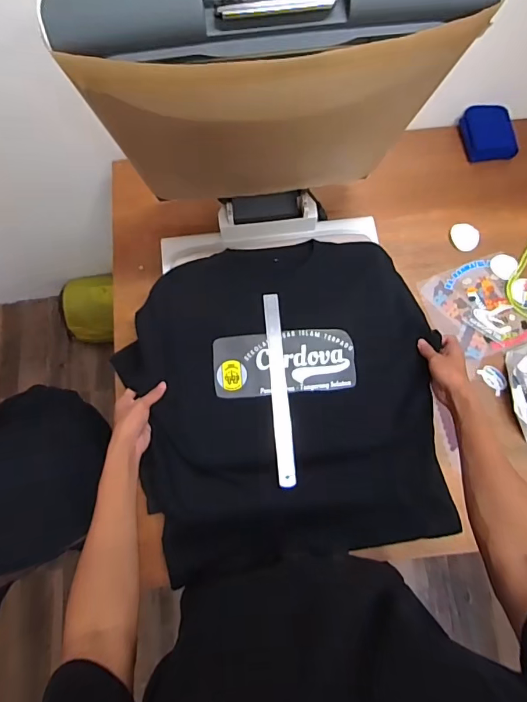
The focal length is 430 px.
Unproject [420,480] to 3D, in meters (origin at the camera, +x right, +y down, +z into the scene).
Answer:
(0.265, 0.219, 0.727)

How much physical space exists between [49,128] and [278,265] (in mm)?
1448

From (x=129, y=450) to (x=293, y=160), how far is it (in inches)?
20.72

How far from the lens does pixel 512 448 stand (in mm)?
857

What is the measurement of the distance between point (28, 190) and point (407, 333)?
1.694m

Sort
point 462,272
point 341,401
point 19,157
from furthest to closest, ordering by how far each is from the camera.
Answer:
1. point 19,157
2. point 462,272
3. point 341,401

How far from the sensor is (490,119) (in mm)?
939

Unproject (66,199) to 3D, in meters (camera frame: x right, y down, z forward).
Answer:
(-0.827, -0.637, 1.806)

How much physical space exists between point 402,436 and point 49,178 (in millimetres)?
1748

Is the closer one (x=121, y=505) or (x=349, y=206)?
(x=121, y=505)

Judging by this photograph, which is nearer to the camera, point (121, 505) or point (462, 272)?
point (121, 505)

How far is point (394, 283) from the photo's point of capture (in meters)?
0.804

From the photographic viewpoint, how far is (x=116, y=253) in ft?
2.964

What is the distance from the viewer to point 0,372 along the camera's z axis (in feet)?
5.393

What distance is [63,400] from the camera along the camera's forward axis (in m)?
1.108

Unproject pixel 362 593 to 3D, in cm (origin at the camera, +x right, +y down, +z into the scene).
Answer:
(10.5, 25.7, 45.7)

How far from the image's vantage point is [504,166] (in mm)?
955

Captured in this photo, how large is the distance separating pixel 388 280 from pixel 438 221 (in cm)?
24.4

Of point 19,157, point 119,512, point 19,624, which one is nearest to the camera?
point 119,512

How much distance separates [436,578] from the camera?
1474 millimetres

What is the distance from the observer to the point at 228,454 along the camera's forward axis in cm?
76.6

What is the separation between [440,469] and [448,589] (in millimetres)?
952

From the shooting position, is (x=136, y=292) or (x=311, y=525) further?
(x=136, y=292)
